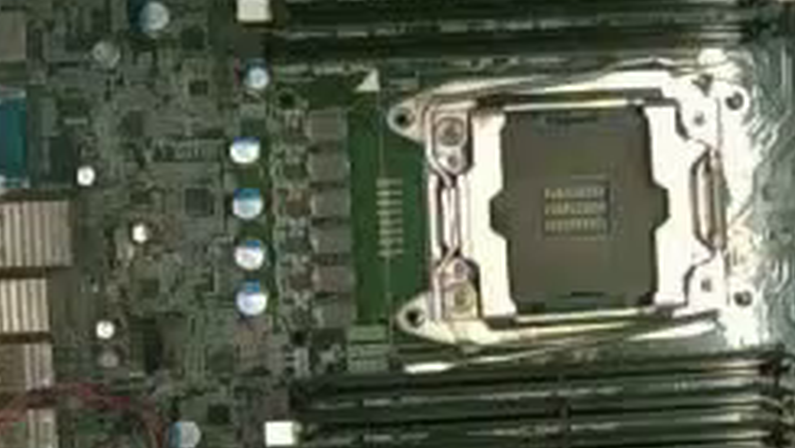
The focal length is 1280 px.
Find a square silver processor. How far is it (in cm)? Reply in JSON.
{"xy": [579, 199], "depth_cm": 35.9}
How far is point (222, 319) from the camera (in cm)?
36.0
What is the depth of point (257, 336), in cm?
36.0
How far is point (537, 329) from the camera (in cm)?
36.0
